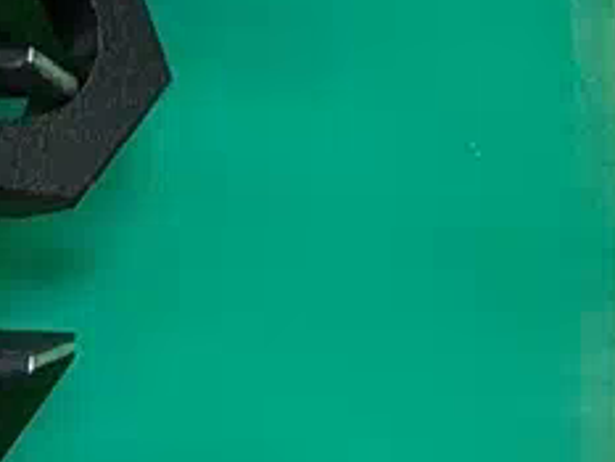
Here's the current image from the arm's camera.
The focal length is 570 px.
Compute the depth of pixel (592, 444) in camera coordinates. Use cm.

Approx. 54.3 centimeters

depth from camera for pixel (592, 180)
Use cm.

Approx. 57.0 centimeters

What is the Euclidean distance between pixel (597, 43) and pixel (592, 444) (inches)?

Approx. 16.0 inches

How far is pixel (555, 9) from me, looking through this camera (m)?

Approx. 0.535 meters

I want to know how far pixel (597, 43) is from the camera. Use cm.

Approx. 58.5 centimeters

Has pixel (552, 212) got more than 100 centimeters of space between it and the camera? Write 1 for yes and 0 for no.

0

